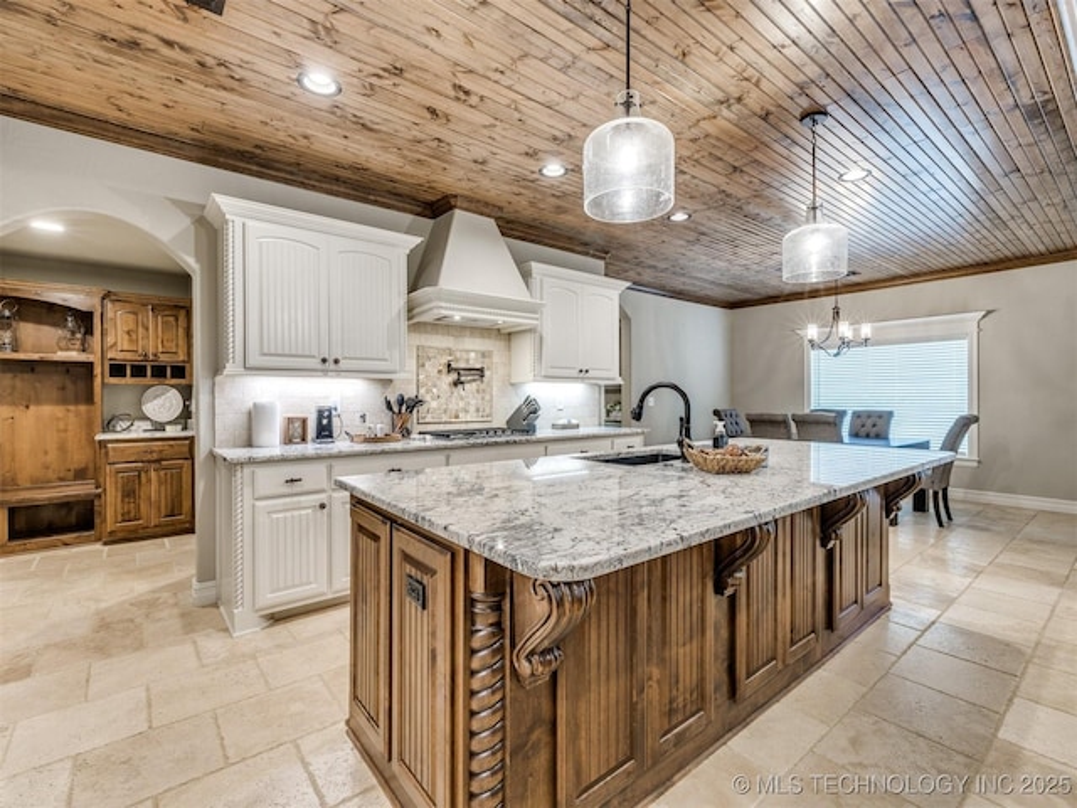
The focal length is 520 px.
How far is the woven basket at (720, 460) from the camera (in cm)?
215.6
